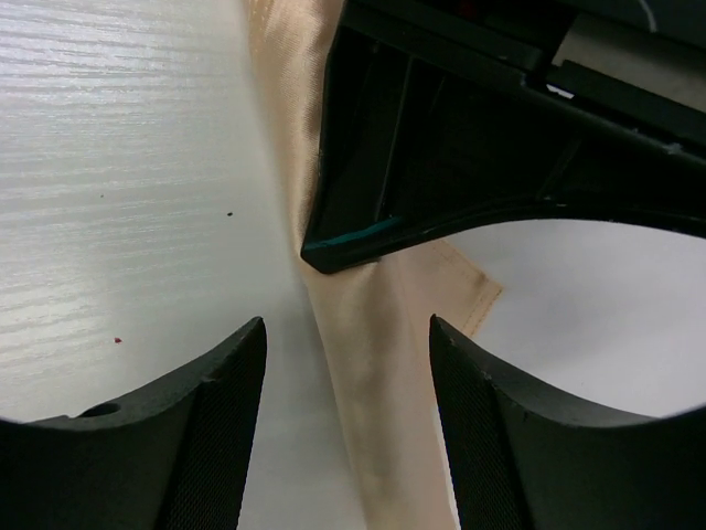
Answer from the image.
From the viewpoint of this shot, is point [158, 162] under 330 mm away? Yes.
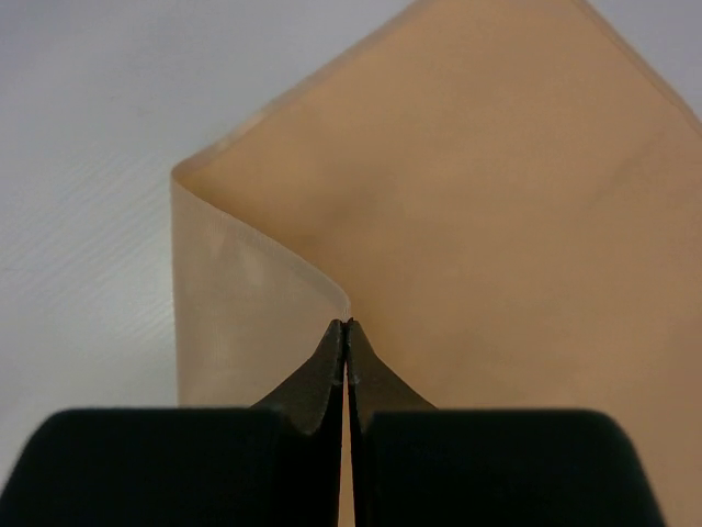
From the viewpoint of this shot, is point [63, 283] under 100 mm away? No.
